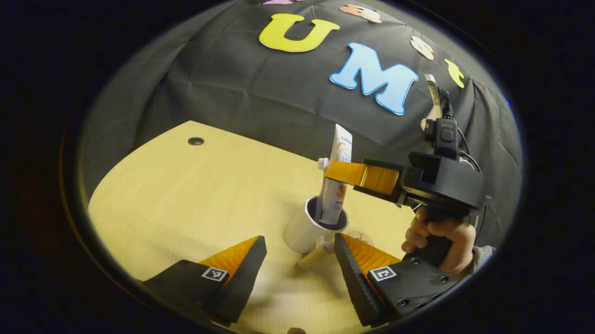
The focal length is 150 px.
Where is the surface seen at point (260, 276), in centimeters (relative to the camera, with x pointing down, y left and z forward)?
(19.3, 6.2, 17.4)

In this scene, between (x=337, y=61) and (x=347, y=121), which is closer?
(x=337, y=61)

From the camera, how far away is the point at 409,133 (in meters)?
0.604

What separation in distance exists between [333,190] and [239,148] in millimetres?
389

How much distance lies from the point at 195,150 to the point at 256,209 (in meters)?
0.284

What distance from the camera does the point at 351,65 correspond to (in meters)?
0.416

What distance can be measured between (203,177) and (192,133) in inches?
10.82

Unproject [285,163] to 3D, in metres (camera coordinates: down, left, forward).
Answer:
(-0.027, 0.047, 0.516)

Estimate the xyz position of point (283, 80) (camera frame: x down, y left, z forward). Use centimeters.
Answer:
(-39.2, 5.8, 47.2)

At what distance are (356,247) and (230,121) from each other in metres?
0.656

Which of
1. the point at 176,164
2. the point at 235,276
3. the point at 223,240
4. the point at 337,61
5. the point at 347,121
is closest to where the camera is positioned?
the point at 235,276

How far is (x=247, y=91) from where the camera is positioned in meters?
0.490

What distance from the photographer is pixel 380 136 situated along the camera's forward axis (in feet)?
2.036

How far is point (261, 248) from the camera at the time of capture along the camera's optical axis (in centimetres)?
13.1

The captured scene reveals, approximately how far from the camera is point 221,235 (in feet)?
0.703

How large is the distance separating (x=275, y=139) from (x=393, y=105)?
56.8cm

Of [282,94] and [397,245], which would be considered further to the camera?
[282,94]

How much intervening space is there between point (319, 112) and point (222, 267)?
1.996 feet

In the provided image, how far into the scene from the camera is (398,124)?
0.574 meters

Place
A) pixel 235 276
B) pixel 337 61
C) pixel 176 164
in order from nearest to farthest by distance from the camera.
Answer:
pixel 235 276, pixel 176 164, pixel 337 61

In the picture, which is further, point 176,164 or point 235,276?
point 176,164

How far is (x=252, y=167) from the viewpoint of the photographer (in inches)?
16.57

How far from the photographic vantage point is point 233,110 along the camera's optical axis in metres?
0.537
